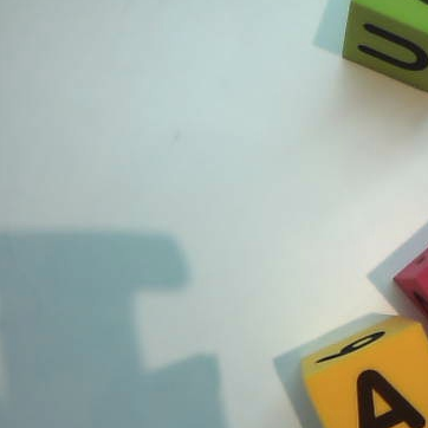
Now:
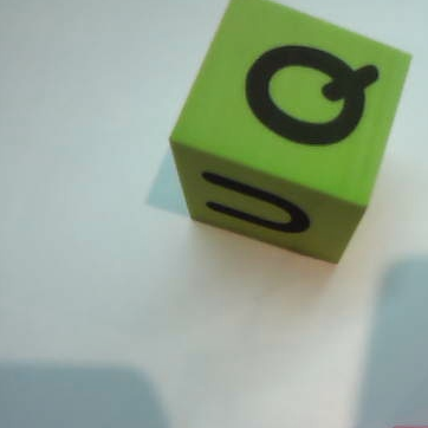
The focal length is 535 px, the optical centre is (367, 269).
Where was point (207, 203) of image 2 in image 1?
[358, 46]
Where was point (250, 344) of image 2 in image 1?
[379, 148]
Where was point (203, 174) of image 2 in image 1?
[365, 25]
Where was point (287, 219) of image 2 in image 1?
[414, 60]
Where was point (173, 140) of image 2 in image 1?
[352, 0]
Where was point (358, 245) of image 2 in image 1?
out of view
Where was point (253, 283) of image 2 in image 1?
[382, 106]
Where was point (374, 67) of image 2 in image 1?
out of view
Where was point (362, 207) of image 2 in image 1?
out of view
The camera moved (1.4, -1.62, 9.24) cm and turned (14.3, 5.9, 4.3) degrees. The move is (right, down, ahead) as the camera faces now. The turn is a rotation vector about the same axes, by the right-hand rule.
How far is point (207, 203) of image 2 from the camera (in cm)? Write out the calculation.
Same point in image 1: (358, 46)
Lens distortion: small
Corrected for the turn = (358, 46) rotated by (-14.3, -5.9, -4.3) degrees = (294, 193)
Disparity in x = 294 - 207 = 87 px
Pixels from centre = 294 - 367 = -73 px
Depth = (focal length · move right - pixels from centre · move ahead) / disparity = (535 · 1.4 - (-73) · 9.24) / 87 = (749 - (-674.52)) / 87 = 1423.52 / 87 = 16.4 cm
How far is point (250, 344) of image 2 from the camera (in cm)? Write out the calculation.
Same point in image 1: (379, 148)
Lens distortion: small
Corrected for the turn = (379, 148) rotated by (-14.3, -5.9, -4.3) degrees = (320, 285)
Disparity in x = 320 - 250 = 70 px
Pixels from centre = 320 - 367 = -47 px
Depth = (focal length · move right - pixels from centre · move ahead) / disparity = (535 · 1.4 - (-47) · 9.24) / 70 = (749 - (-434.28)) / 70 = 1183.28 / 70 = 16.9 cm
